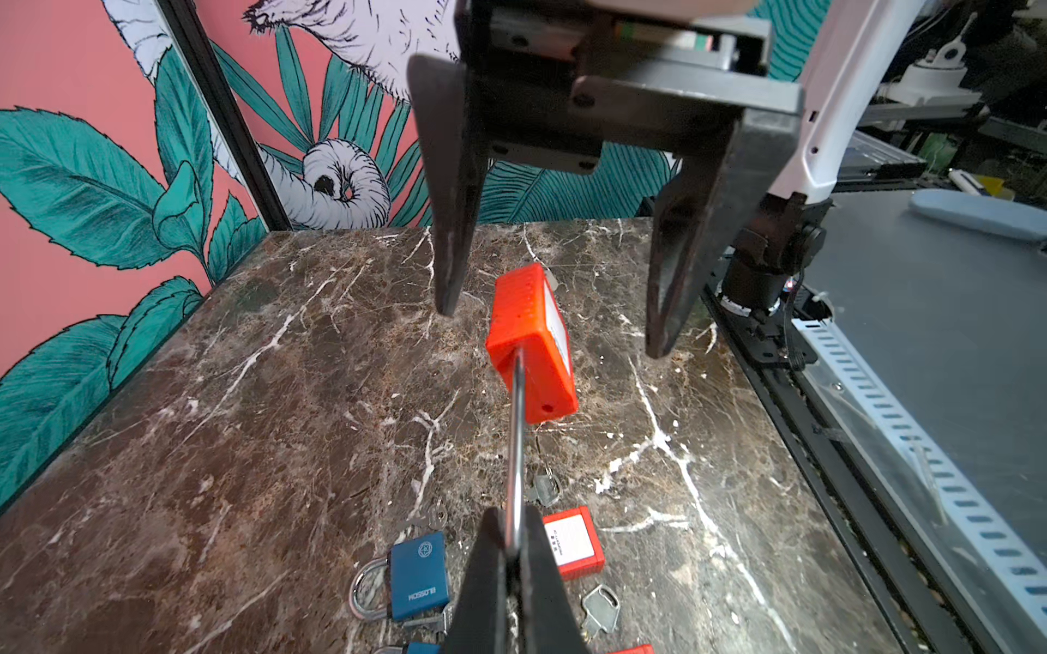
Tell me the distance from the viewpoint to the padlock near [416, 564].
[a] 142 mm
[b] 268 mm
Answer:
[b]
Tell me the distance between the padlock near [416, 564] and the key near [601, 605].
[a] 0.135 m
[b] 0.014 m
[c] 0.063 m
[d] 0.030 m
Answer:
[a]
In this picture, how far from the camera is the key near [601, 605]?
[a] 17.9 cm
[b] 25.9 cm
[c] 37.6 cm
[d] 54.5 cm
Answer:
[b]
